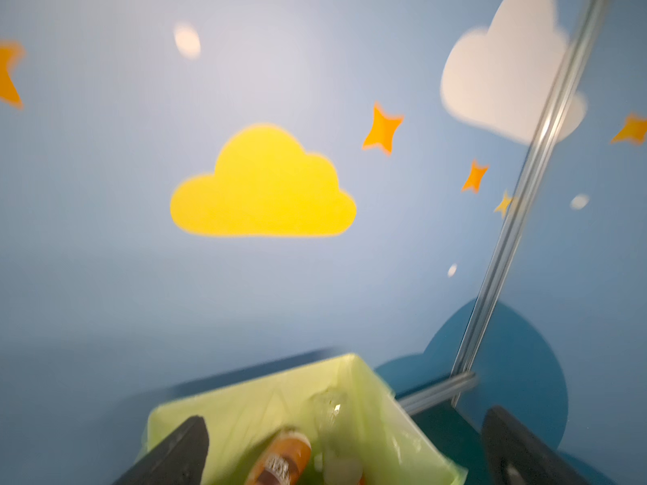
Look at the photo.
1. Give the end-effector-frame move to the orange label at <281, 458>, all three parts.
2.8in to the left, 10.8in down, 5.7in forward
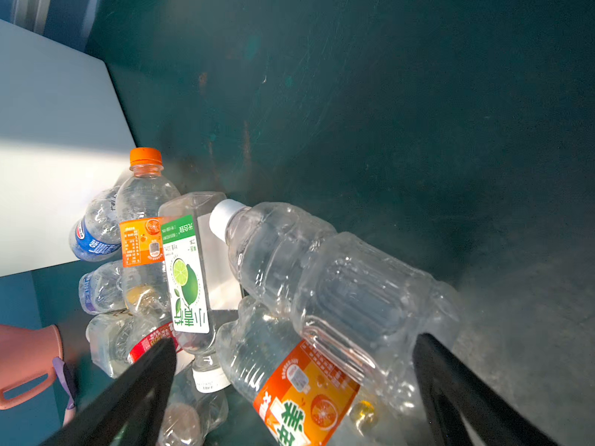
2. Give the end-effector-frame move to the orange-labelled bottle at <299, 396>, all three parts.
0.3in to the right, 2.3in down, 0.6in forward
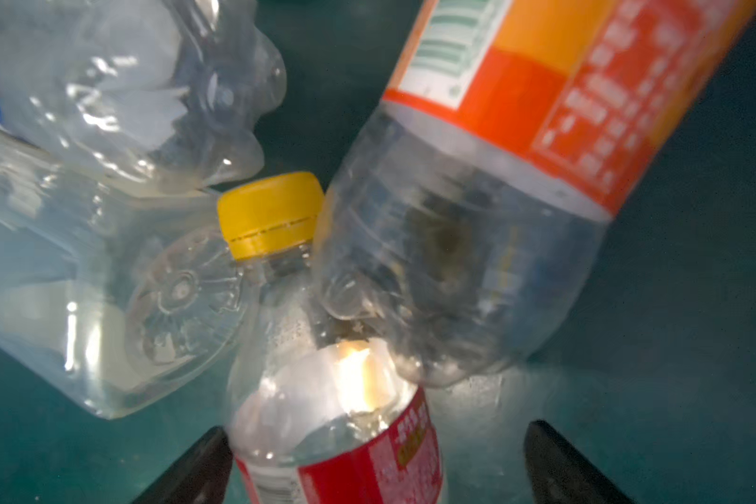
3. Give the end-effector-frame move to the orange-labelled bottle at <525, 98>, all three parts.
1.0in to the right, 3.4in up, 0.2in back
